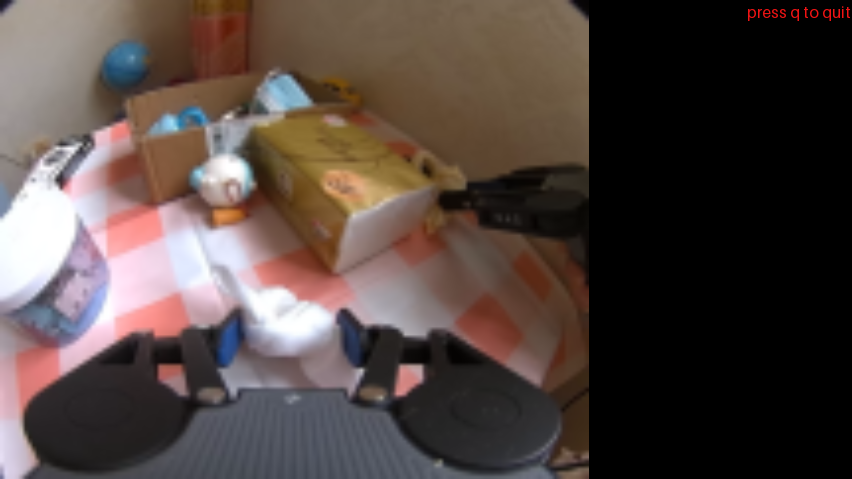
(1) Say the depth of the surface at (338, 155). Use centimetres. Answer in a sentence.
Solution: It's 19.4cm away.
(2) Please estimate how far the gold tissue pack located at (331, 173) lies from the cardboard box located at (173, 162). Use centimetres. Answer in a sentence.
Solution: It comes to 13.2cm.
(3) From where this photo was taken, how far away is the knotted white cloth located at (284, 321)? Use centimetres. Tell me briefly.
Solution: Depth: 12.9cm.
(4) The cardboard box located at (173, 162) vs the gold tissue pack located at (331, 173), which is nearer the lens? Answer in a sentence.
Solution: It's the gold tissue pack.
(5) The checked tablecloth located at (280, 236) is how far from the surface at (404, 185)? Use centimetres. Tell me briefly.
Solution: Roughly 10.3cm in a straight line.
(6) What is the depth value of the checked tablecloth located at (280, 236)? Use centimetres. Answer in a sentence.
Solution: The camera is 22.0cm from the checked tablecloth located at (280, 236).
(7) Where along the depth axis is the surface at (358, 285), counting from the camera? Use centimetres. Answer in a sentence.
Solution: I'd say 19.6cm.
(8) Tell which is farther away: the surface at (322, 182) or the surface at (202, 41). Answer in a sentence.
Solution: The more distant is the surface at (202, 41).
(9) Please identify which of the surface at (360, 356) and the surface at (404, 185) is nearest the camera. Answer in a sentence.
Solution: It's the surface at (360, 356).
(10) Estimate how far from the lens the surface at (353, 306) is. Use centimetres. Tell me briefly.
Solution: Depth: 18.4cm.
